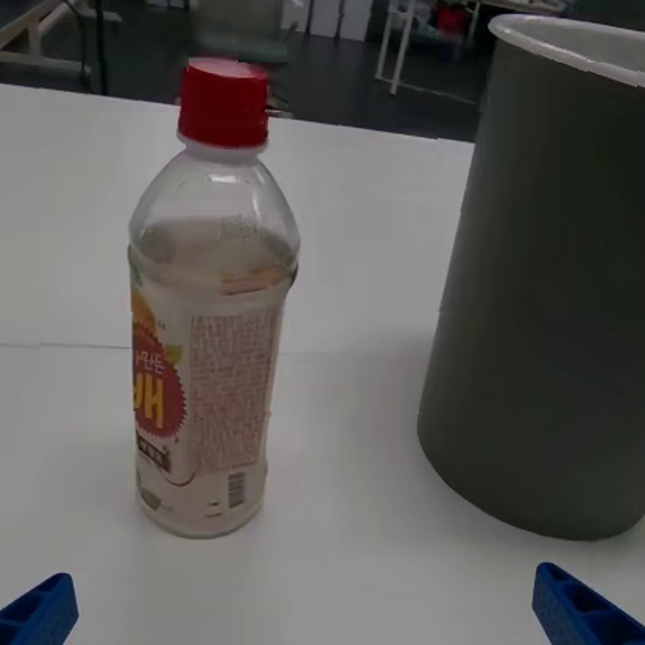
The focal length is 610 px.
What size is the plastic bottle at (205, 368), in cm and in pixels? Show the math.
Real size ≈ 21.2 cm
Edge pixels: (193, 538), (227, 61)
Size in the image = √((227 − 193)² + (538 − 61)²) = 478 px
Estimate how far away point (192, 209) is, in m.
0.215
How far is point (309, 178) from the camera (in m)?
0.737
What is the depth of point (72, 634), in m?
0.267
